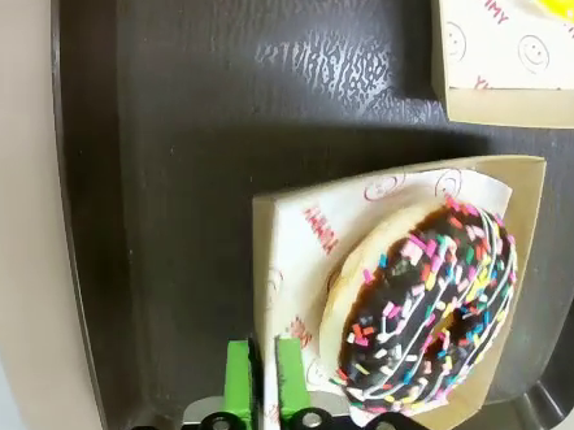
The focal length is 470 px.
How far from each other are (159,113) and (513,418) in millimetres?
276

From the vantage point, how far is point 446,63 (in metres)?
0.15

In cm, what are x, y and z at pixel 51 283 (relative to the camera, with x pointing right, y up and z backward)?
(-11.8, -3.4, -21.3)

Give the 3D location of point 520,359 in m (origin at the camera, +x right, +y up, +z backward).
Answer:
(0.146, -0.088, -0.258)

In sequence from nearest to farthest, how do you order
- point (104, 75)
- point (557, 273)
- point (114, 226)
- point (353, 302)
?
1. point (353, 302)
2. point (104, 75)
3. point (114, 226)
4. point (557, 273)

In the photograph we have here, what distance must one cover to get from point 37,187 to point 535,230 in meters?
0.25

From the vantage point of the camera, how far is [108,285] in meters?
0.20

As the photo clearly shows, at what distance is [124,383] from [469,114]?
20.6cm

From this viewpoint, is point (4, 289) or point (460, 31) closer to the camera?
point (460, 31)

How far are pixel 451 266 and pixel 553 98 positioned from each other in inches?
3.88

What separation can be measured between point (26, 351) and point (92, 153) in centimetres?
13.1

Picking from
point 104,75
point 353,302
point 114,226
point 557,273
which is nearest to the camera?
point 353,302

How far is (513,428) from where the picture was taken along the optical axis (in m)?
0.26

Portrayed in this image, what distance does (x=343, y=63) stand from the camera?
0.19m

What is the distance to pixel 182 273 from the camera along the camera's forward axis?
21.5cm

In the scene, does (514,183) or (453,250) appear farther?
(514,183)

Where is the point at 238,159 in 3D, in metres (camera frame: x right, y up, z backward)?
(-0.020, 0.024, -0.198)

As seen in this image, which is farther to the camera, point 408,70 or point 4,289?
point 4,289

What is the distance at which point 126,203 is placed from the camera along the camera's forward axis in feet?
0.66

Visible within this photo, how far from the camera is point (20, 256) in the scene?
207 millimetres

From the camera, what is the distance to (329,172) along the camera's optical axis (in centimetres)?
20.3

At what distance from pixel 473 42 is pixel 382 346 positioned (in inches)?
5.05

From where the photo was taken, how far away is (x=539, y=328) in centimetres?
25.1
